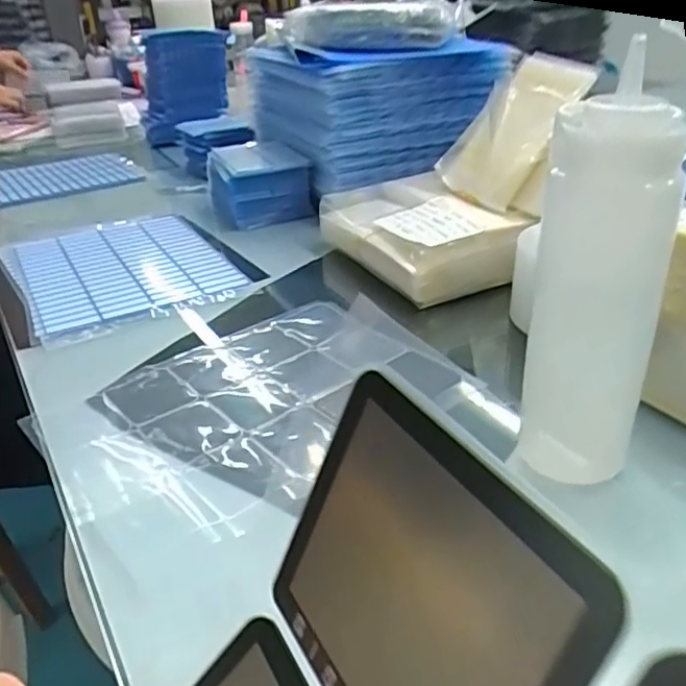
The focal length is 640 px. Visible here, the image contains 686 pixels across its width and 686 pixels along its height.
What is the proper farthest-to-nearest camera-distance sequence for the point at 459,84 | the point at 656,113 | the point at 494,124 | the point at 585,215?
the point at 459,84, the point at 494,124, the point at 585,215, the point at 656,113

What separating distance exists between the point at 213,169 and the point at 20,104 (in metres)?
0.925

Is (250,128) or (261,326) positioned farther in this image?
(250,128)

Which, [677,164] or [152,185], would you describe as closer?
[677,164]

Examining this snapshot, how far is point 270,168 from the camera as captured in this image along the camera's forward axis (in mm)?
737

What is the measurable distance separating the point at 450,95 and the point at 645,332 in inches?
18.91

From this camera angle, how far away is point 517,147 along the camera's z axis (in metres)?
0.585

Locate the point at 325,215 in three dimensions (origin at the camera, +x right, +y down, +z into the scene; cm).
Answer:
(-1.9, -14.2, 71.2)

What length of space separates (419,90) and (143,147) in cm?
65.7

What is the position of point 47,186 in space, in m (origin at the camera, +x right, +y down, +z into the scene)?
(-0.453, -0.240, 0.981)

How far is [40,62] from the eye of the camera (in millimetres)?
1915

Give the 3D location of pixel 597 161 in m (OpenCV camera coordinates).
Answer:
(0.120, -0.086, 0.301)

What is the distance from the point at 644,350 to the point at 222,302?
0.383m

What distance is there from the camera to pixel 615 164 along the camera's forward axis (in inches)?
11.79

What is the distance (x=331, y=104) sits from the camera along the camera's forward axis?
696 mm

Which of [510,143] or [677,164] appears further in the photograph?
[510,143]

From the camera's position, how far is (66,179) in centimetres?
100.0

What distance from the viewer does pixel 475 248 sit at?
57.3cm

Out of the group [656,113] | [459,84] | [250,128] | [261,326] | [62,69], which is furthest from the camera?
[62,69]

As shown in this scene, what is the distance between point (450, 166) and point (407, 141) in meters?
0.095

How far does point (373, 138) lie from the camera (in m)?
0.730

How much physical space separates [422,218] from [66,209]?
1.830 ft

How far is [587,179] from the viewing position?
308 millimetres
